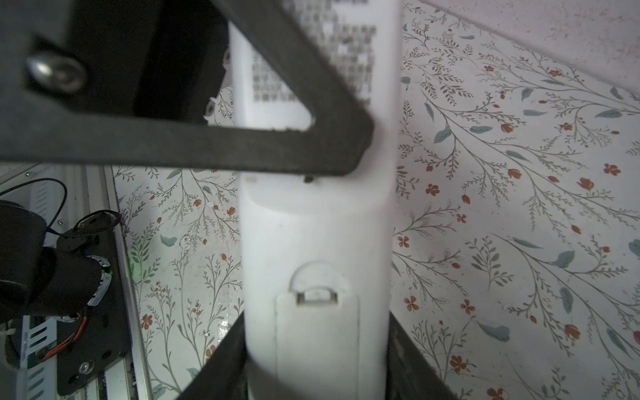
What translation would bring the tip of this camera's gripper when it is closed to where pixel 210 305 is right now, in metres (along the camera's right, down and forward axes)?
(-0.123, 0.070, 0.165)

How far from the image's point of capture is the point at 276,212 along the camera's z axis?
0.061 meters

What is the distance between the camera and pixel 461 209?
27.6cm

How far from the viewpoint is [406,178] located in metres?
0.304

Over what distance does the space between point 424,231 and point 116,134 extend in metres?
0.284

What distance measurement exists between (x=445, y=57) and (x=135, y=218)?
57.4cm

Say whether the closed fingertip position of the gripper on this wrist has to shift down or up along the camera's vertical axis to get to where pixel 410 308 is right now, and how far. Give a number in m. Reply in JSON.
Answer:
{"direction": "down", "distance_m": 0.061}

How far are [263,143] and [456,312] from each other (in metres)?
0.263

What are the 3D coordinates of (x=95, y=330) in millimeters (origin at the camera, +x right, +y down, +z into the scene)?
(-250, 144, 252)

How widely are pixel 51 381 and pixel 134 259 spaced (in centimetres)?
12.9

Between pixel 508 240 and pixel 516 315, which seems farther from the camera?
pixel 508 240

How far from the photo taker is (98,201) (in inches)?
13.87

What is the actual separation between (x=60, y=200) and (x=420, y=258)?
1.801 feet

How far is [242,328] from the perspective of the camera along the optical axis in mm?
69

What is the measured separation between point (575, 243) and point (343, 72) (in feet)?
1.115

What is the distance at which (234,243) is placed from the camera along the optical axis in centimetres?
29.2

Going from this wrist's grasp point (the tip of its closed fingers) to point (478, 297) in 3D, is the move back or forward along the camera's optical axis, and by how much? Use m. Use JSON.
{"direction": "forward", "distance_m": 0.136}

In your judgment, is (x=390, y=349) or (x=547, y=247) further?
(x=547, y=247)

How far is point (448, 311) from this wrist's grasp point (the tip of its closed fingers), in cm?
20.0

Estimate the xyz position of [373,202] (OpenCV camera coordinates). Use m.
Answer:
(0.016, 0.002, 0.063)

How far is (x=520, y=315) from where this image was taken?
0.719 ft

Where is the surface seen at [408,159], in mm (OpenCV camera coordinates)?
(129, -45, 317)

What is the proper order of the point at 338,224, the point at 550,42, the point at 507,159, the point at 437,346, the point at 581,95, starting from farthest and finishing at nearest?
the point at 550,42
the point at 581,95
the point at 507,159
the point at 437,346
the point at 338,224

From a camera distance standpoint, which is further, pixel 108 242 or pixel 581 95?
pixel 581 95

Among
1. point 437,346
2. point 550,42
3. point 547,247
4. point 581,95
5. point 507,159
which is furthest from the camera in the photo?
point 550,42

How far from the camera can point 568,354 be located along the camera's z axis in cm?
20.2

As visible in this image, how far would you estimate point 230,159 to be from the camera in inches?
2.04
